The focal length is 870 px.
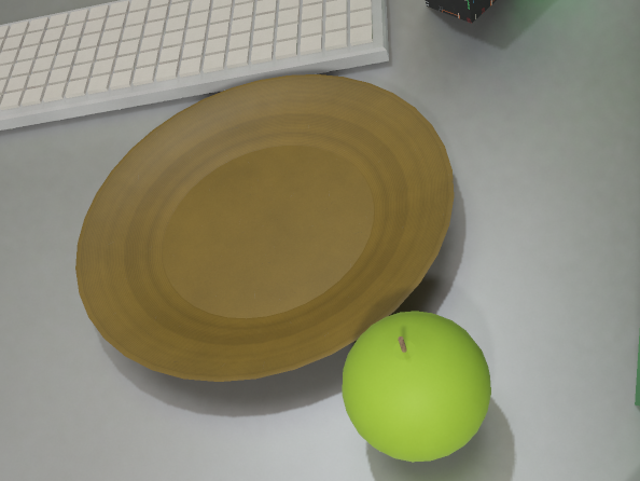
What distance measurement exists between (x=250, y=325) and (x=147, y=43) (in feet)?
0.96

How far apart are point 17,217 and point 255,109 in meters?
0.19

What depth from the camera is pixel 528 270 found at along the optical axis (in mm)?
497

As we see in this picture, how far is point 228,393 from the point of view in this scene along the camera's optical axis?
495 mm

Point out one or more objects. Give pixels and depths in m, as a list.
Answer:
- plate [264,228]: 0.561 m
- keyboard [176,46]: 0.684 m

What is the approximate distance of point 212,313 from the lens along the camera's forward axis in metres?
0.53

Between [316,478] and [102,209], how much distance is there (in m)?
0.24

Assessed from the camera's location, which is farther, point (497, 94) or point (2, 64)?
point (2, 64)

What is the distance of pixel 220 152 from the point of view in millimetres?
611

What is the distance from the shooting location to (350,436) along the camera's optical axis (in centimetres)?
46.0

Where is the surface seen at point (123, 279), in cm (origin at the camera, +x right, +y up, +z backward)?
(-12.4, -2.5, -55.1)

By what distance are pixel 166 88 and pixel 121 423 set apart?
272 millimetres

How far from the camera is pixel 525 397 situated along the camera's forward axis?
1.476ft

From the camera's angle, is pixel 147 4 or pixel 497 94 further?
pixel 147 4

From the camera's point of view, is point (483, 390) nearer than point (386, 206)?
Yes

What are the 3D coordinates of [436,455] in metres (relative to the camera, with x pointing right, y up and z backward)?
(0.055, -0.101, -0.412)

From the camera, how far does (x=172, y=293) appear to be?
21.41 inches

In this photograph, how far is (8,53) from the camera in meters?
0.74
